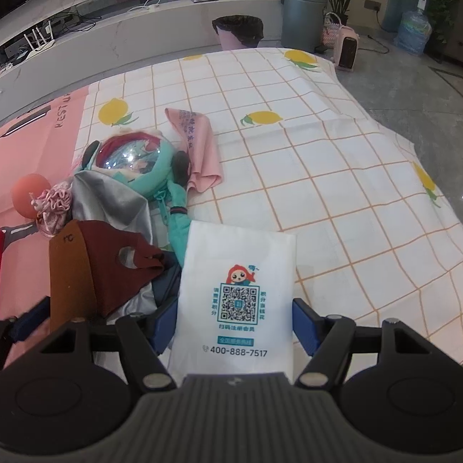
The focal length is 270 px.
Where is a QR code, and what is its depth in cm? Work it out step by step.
Location: (239, 301)
Edge pixels: (220, 302), (257, 305)
Apparent size = sqrt((257 - 220)^2 + (305 - 302)^2) = 37 px
Physical size ≈ 1.9 cm
Distance = focal length * physical size / apparent size = 270 * 1.9 / 37 = 13.9 cm
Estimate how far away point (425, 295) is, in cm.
20.0
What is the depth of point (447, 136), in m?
0.96
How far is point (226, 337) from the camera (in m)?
0.13
